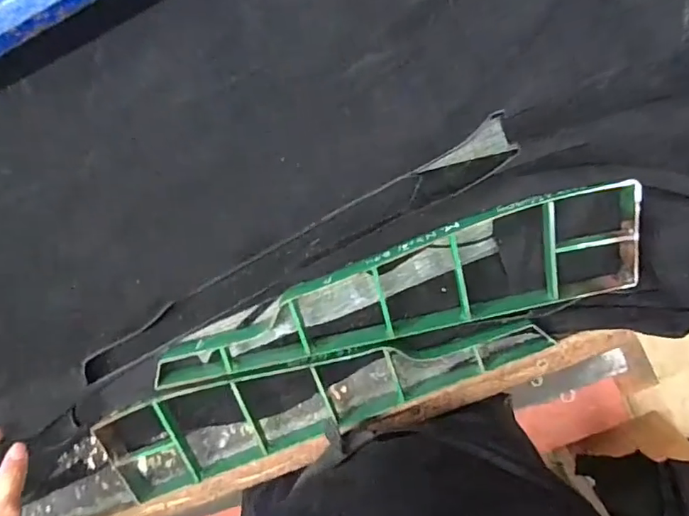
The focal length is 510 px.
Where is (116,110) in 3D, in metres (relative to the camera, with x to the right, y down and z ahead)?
(-0.226, -0.146, 0.507)

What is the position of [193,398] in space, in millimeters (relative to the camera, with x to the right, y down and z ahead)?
(-166, 154, 559)

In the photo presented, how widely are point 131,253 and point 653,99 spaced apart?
0.52 meters

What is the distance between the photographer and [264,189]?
1.683ft

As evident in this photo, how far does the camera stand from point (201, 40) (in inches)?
19.31

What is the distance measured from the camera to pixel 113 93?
0.50 m

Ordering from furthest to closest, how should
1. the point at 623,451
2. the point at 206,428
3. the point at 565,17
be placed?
1. the point at 623,451
2. the point at 206,428
3. the point at 565,17

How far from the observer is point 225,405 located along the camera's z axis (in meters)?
0.58

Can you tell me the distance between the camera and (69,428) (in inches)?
21.64

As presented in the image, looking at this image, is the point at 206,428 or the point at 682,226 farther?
the point at 206,428

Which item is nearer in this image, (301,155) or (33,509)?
(301,155)

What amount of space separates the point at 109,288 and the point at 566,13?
50.9cm

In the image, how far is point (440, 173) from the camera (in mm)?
466

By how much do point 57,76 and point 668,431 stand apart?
1545 millimetres

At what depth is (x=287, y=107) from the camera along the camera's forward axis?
49.1cm

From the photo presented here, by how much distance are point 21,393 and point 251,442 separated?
0.25 m

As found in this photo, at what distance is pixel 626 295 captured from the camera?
48.4 cm

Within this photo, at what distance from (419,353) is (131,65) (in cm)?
40.3

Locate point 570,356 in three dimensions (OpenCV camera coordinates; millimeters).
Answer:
(218, 96, 492)

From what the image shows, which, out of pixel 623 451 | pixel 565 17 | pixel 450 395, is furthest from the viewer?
pixel 623 451

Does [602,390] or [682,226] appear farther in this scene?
[602,390]

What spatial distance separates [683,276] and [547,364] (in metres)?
0.15

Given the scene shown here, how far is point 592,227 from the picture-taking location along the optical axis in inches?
18.79
